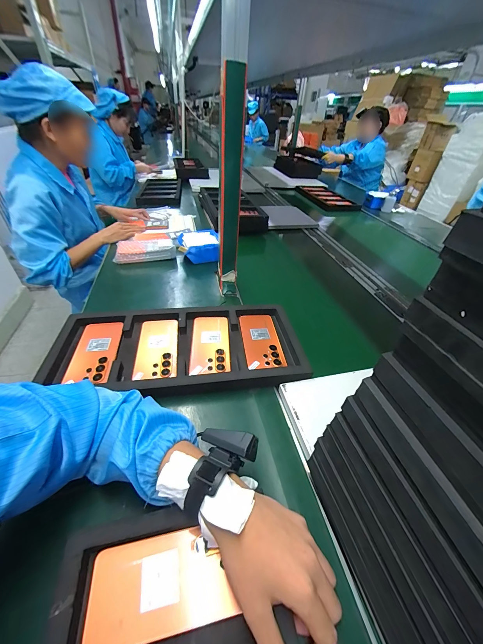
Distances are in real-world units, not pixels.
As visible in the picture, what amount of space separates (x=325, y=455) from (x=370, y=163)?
2385 mm

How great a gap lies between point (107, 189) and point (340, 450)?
217.5 cm

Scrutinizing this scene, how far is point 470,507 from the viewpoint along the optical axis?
16.8 cm

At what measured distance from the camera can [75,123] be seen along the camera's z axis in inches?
28.40

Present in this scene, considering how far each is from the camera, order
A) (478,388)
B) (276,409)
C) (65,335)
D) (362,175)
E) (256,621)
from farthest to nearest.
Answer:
(362,175) > (65,335) > (276,409) > (256,621) > (478,388)

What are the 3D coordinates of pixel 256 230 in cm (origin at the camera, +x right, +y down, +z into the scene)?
(6.2, -37.8, 106.5)

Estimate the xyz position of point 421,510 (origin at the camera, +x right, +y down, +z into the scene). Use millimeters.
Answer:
(139, 146, 200)

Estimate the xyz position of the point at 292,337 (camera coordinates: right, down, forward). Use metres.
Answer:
(0.111, 0.033, 0.556)

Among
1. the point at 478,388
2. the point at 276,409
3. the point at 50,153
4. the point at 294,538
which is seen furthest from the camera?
the point at 50,153

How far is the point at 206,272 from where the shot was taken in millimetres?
805

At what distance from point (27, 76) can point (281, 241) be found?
0.933 m

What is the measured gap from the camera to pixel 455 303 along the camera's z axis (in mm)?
172

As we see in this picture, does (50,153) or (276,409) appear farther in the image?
(50,153)

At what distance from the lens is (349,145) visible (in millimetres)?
2206

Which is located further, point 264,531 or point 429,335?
point 264,531

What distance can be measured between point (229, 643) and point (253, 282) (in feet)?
3.724

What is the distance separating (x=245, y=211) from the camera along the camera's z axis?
107.7 centimetres

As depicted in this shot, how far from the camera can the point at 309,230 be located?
3.810ft

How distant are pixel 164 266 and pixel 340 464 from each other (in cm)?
74.9

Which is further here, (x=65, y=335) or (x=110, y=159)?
(x=110, y=159)

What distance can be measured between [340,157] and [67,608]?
2442mm

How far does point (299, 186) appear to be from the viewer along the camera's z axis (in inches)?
71.57

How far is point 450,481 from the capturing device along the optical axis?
17.9 cm
